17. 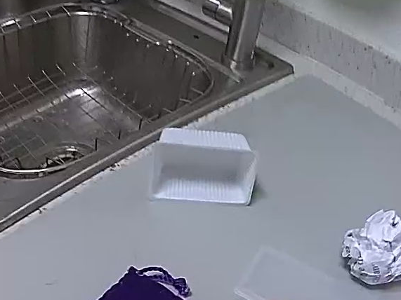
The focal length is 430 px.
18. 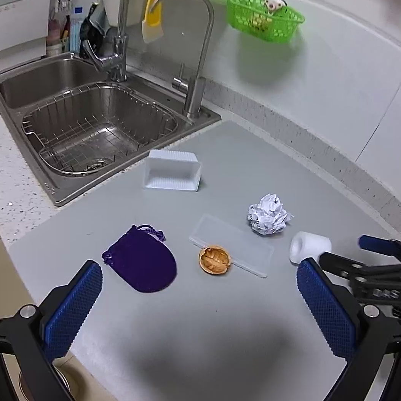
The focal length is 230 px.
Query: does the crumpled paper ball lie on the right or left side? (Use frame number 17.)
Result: right
